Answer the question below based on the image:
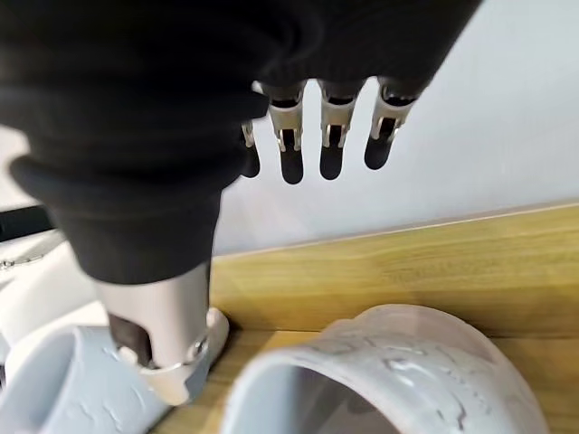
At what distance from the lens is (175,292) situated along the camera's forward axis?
2.61 inches

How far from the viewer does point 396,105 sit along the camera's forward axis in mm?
119

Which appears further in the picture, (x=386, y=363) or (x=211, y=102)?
(x=386, y=363)

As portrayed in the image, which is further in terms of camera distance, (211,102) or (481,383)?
(481,383)

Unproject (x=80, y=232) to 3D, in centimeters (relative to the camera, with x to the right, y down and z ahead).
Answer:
(-3.8, 0.0, 5.5)

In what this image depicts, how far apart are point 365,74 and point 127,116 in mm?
56

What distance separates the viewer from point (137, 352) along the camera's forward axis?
2.95 inches

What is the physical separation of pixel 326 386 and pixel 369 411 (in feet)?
0.099

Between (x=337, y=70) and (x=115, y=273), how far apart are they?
68mm

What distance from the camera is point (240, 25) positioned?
0.142 feet

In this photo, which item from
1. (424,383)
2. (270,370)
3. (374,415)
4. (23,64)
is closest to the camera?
(23,64)

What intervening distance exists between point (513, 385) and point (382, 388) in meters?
0.066

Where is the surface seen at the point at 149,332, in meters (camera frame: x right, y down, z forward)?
(-0.032, 0.025, 0.072)

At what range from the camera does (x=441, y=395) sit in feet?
0.293

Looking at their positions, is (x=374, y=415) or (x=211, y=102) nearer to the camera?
(x=211, y=102)

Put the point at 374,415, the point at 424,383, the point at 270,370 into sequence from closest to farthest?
1. the point at 424,383
2. the point at 270,370
3. the point at 374,415

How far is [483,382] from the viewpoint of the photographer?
102mm

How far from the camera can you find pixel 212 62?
0.045 metres

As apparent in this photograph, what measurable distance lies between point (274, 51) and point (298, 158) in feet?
0.411

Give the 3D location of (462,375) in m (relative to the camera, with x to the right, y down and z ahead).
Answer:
(0.064, 0.050, 0.099)

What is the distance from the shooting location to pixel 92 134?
0.146ft

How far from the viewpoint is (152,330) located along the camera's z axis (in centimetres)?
7.1

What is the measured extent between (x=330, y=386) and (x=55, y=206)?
140 mm
